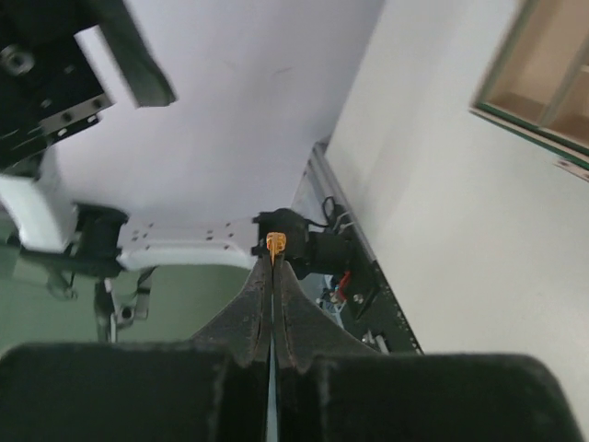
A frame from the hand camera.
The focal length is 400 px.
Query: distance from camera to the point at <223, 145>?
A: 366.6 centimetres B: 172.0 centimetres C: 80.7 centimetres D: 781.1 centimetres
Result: C
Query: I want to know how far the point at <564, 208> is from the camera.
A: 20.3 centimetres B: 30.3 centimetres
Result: B
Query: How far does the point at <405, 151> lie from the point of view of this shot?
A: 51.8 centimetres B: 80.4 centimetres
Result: A
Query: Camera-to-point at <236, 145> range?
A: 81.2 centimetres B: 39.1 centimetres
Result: A
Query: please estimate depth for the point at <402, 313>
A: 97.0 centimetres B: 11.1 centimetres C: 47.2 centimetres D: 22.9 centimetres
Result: C
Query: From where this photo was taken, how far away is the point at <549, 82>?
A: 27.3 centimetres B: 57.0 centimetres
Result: A
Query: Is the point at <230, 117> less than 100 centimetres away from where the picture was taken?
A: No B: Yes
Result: B
